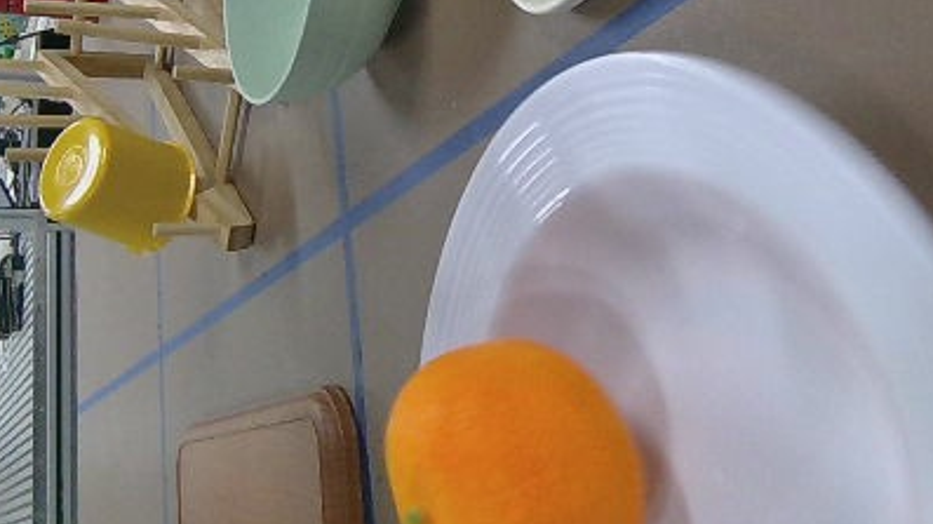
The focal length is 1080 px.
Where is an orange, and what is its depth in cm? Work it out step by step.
Position in the image: (513, 461)
Opposite edges: (398, 513), (635, 445)
Span in the image = sqrt((635 - 398)^2 + (513 - 445)^2) = 247 px
Actual span: about 6.6 cm
Depth = focal length * actual span / span in the image = 1080 * 6.6 / 247 = 28.9 cm
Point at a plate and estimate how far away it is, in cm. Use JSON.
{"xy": [663, 222], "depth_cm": 28.3}
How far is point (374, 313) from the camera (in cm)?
50.6
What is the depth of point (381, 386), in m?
0.49
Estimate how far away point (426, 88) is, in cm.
46.8
